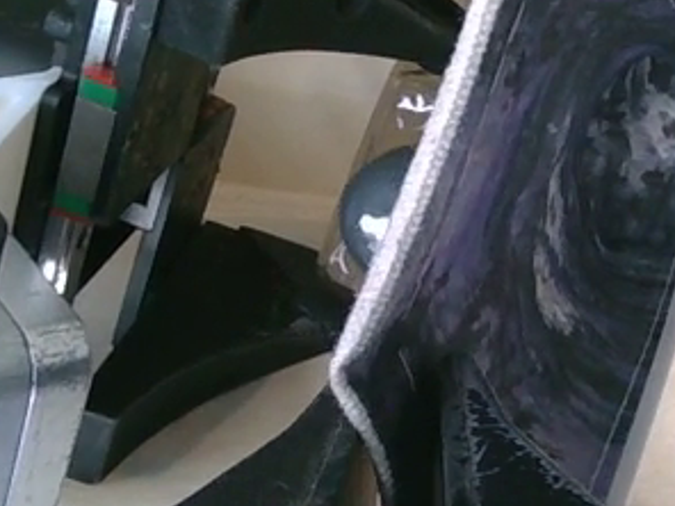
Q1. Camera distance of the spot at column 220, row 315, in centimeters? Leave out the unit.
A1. 23.8

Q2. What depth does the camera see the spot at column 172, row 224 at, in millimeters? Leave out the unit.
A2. 237

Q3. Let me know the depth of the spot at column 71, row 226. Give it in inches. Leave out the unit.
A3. 7.3

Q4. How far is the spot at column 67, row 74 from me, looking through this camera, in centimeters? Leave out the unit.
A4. 17.3

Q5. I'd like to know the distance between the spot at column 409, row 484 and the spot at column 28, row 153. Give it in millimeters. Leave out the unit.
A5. 98

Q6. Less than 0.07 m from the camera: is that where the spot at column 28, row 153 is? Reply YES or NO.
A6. NO.

